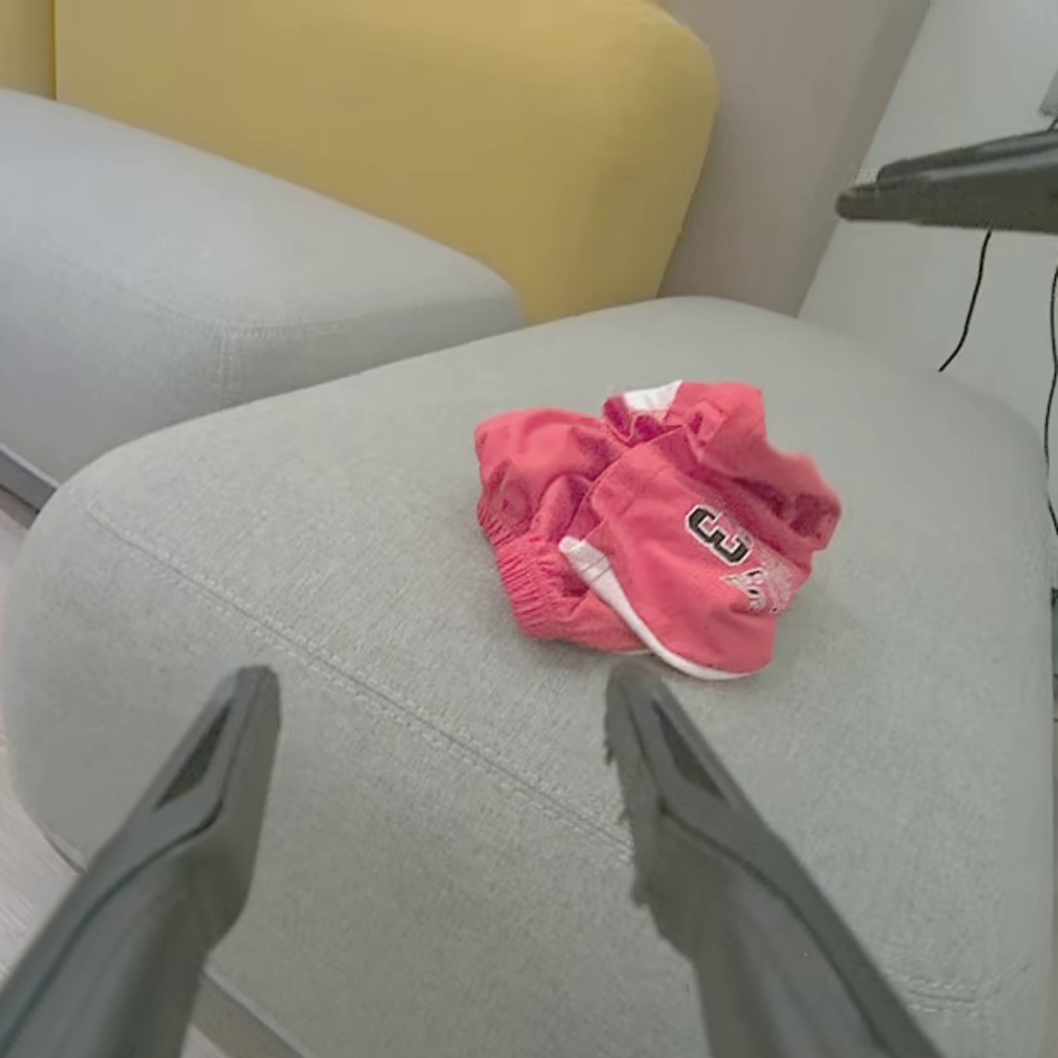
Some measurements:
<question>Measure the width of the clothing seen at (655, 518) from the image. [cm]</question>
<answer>17.6cm</answer>
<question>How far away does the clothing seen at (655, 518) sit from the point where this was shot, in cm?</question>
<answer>37.8cm</answer>
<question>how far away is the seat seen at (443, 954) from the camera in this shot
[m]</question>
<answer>0.358m</answer>
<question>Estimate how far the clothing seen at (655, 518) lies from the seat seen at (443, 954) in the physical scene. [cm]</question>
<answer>21.1cm</answer>
